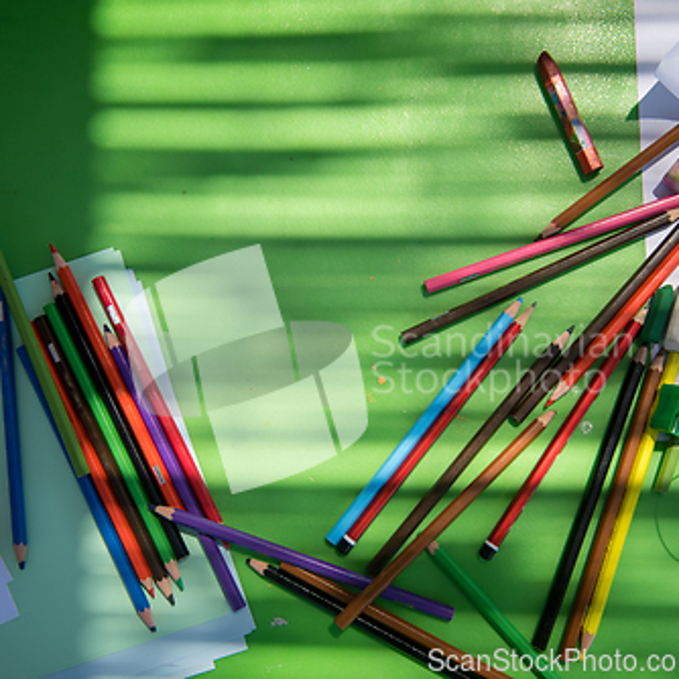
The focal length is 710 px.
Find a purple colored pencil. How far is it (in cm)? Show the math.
Pixel: (299, 560)
Endpoints: (153, 507), (452, 614)
Size in pixels = sqrt((452 - 153)^2 + (614 - 507)^2) = 318 px
Real size ≈ 17.1 cm
Distance from the camera = focal length * real size / size in pixels = 710 * 17.1 / 318 = 38.2 cm
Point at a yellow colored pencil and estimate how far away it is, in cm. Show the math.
Pixel: (623, 519)
Endpoints: (582, 651), (673, 352)
Size in pixels = sqrt((673 - 582)^2 + (651 - 352)^2) = 313 px
Real size ≈ 16.9 cm
Distance from the camera = focal length * real size / size in pixels = 710 * 16.9 / 313 = 38.3 cm
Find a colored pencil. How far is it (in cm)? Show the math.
Pixel: (612, 505)
Endpoints: (564, 655), (661, 354)
Size in pixels = sqrt((661 - 564)^2 + (655 - 354)^2) = 316 px
Real size ≈ 17.3 cm
Distance from the camera = focal length * real size / size in pixels = 710 * 17.3 / 316 = 38.9 cm
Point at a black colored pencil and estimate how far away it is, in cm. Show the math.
Pixel: (590, 501)
Endpoints: (537, 647), (643, 346)
Size in pixels = sqrt((643 - 537)^2 + (647 - 346)^2) = 319 px
Real size ≈ 17.4 cm
Distance from the camera = focal length * real size / size in pixels = 710 * 17.4 / 319 = 38.7 cm
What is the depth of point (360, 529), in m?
0.39
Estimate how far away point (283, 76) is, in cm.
40.8
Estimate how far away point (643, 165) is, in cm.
39.9
